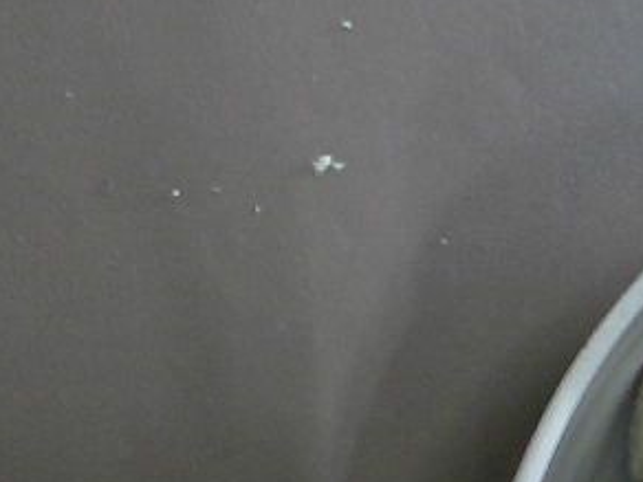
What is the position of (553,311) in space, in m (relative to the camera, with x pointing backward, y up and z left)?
(-0.182, -0.013, -0.042)

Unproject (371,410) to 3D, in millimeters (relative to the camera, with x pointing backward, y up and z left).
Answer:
(-173, -28, -8)

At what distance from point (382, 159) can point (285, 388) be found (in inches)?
1.64

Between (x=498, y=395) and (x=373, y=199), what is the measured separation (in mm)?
41

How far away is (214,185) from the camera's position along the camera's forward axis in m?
0.168

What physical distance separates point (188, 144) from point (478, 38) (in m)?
0.055

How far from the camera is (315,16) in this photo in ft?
0.567

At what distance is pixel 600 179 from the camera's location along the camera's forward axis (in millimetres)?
185

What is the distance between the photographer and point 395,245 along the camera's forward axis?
175mm

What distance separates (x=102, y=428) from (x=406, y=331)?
0.169 feet

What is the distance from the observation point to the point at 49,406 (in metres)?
0.162

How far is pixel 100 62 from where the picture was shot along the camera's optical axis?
16.4 centimetres

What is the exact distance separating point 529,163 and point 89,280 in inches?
3.08

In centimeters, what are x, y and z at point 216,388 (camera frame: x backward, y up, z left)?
(-16.8, -2.4, 1.7)

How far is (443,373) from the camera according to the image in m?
0.177

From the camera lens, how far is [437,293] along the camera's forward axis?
177 mm

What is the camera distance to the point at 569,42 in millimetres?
184
